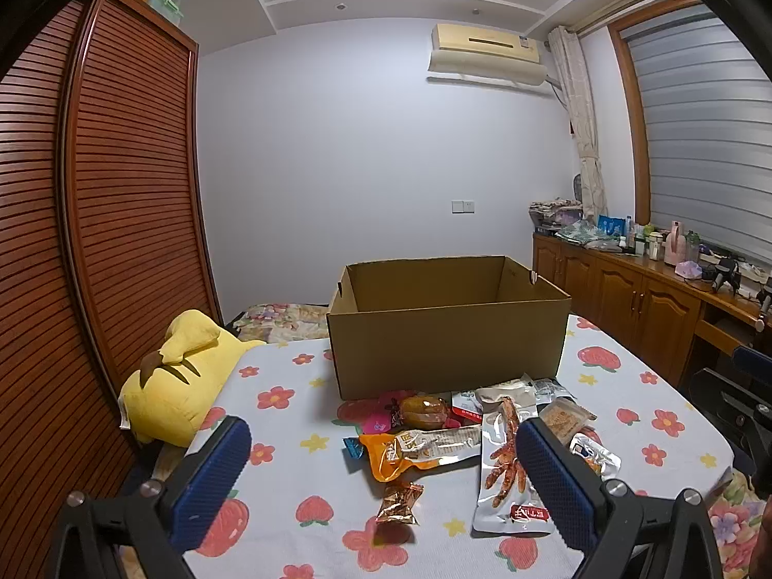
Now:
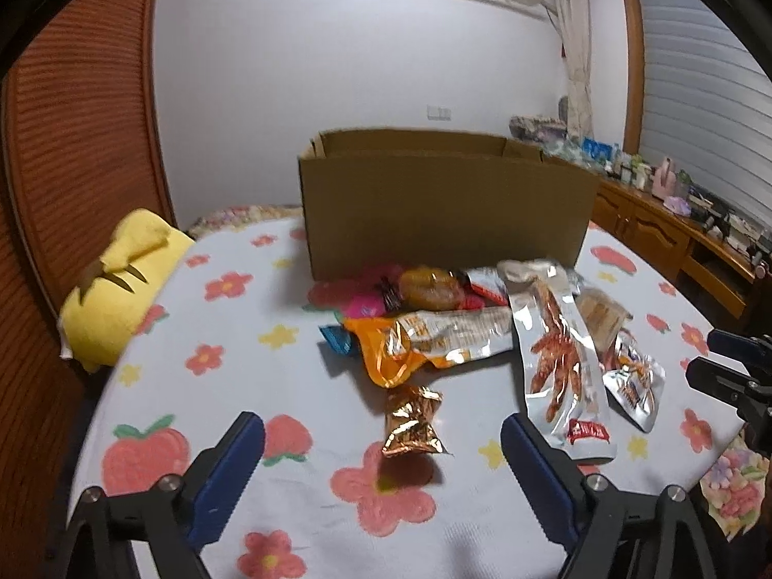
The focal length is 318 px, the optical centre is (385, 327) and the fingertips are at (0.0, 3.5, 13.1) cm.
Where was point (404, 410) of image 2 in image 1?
[392, 496]
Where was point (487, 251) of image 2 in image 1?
[476, 371]
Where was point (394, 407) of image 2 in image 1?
[388, 495]
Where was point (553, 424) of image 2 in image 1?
[498, 509]
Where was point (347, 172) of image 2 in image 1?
[364, 326]
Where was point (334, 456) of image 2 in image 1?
[346, 523]
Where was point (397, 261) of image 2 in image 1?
[404, 388]
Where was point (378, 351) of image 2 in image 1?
[380, 458]
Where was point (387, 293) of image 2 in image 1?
[394, 414]
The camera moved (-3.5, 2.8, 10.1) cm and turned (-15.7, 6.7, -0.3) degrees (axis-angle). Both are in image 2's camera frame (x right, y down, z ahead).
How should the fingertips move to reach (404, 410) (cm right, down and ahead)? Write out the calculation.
Match in image 1: (392, 496)
Lens distortion: large, but it mostly cancels out here
Without the rotation = (392, 496) rotated by (15.7, -6.7, 0.3) degrees = (355, 397)
Shift in x = 355 - 404 = -49 px
Pixels from centre = 355 - 385 = -30 px
Depth = (focal length * move right - pixels from centre * move ahead) / shift = (318 * (-3.5) - (-30) * 10.1) / (-49) = (-1113 - (-303)) / (-49) = -810 / (-49) = 16.5 cm
Right of the camera = (x - centre x) * depth / focal length = (404 - 385) * 16.5 / 318 = 1.0 cm
Down from the camera = (y - centre y) * depth / focal length = (410 - 327) * 16.5 / 318 = 4.3 cm
From the fingertips = (right, down, depth) - fingertips = (1.0, 4.3, 16.5) - (0.0, 3.5, 13.1) = (1.0, 0.8, 3.4) cm
Between the fingers? no
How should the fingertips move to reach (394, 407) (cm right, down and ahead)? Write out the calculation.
Match in image 1: (388, 495)
Lens distortion: large, but it mostly cancels out here
Without the rotation = (388, 495) rotated by (15.7, -6.7, 0.3) degrees = (351, 396)
Shift in x = 351 - 394 = -43 px
Pixels from centre = 351 - 385 = -34 px
Depth = (focal length * move right - pixels from centre * move ahead) / shift = (318 * (-3.5) - (-34) * 10.1) / (-43) = (-1113 - (-343.4)) / (-43) = -769.6 / (-43) = 17.9 cm
Right of the camera = (x - centre x) * depth / focal length = (394 - 385) * 17.9 / 318 = 0.5 cm
Down from the camera = (y - centre y) * depth / focal length = (407 - 327) * 17.9 / 318 = 4.5 cm
From the fingertips = (right, down, depth) - fingertips = (0.5, 4.5, 17.9) - (0.0, 3.5, 13.1) = (0.5, 1.0, 4.8) cm
Between the fingers? no
